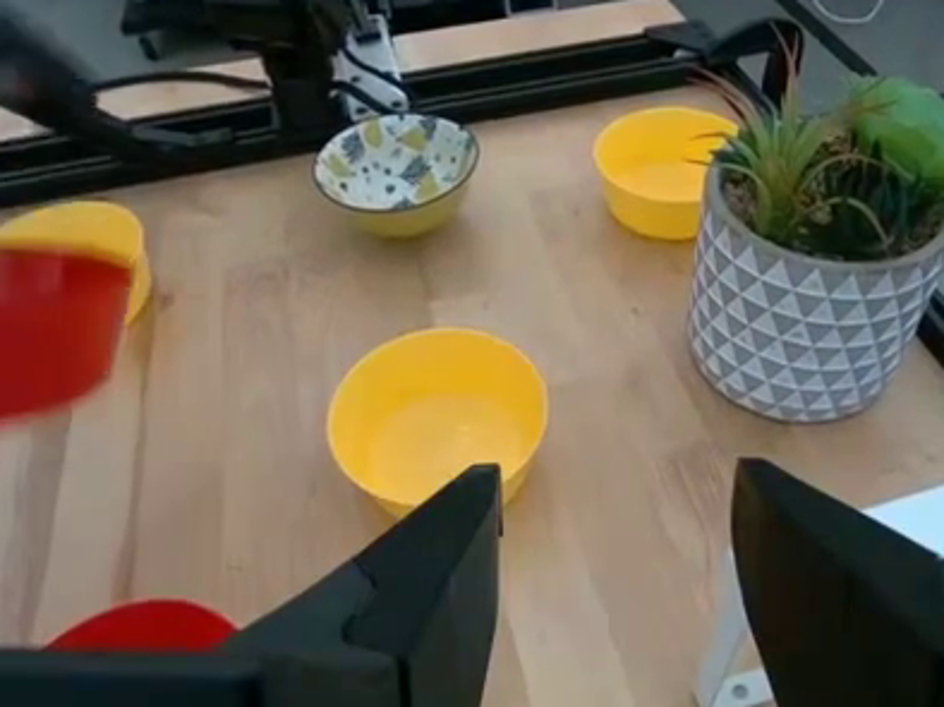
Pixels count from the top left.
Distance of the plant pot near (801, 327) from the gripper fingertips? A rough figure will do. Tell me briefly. approx 31 centimeters
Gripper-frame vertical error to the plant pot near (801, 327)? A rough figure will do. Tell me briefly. Go 7 centimeters down.
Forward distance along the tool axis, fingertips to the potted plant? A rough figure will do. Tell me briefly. Roughly 27 centimeters.
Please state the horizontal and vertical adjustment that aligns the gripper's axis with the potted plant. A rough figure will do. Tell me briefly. Roughly 14 centimeters to the right and 0 centimeters up.
